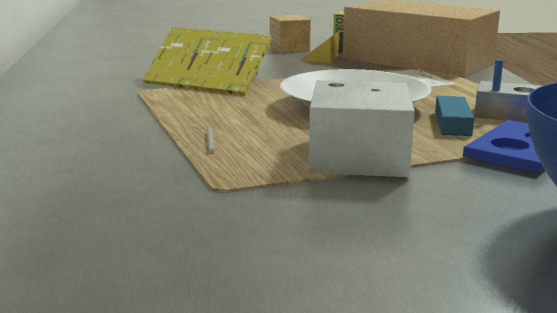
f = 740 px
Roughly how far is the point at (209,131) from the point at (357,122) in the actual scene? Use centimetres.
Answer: 17 cm.
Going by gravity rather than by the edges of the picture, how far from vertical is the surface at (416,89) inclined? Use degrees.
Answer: 56 deg.
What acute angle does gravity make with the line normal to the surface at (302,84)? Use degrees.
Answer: 33 deg.
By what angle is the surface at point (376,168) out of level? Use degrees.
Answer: 90 deg.
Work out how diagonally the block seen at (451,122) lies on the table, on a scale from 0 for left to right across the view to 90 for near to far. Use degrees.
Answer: 83 deg.
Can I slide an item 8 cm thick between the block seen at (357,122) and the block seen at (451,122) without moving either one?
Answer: No.
